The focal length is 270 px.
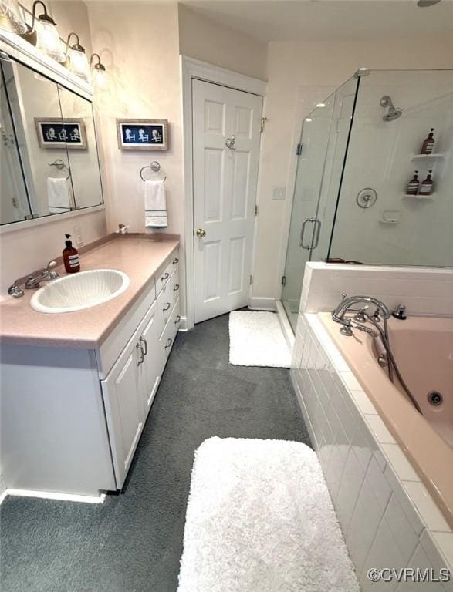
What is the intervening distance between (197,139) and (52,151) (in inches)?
41.3

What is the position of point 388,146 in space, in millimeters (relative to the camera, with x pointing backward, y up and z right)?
(-2176, 1206, 1309)

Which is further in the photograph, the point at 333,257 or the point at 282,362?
the point at 282,362

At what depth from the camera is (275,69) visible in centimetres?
228

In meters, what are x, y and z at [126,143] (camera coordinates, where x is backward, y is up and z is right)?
(-2.01, 1.14, -0.74)

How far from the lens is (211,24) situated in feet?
6.26

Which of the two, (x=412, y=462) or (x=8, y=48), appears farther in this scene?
(x=8, y=48)

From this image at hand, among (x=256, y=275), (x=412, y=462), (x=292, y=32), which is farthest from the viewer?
(x=256, y=275)

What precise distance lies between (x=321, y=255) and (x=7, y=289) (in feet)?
5.78

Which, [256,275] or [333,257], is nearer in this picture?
[333,257]

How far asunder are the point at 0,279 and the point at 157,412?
3.55 feet

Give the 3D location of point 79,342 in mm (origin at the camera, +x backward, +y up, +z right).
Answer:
(-870, -151, -476)

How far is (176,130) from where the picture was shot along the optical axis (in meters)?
2.01

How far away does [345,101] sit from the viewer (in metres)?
1.79

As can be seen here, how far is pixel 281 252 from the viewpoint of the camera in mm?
2842

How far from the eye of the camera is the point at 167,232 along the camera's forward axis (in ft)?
7.43

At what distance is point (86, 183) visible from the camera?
1830mm

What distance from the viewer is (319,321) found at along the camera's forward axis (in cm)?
162

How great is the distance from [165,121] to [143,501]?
7.59 feet

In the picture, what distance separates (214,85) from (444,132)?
181 centimetres

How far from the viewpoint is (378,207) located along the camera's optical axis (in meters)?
2.30

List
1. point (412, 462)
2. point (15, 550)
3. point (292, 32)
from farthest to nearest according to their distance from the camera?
point (292, 32) → point (15, 550) → point (412, 462)

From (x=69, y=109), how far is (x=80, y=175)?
35 centimetres
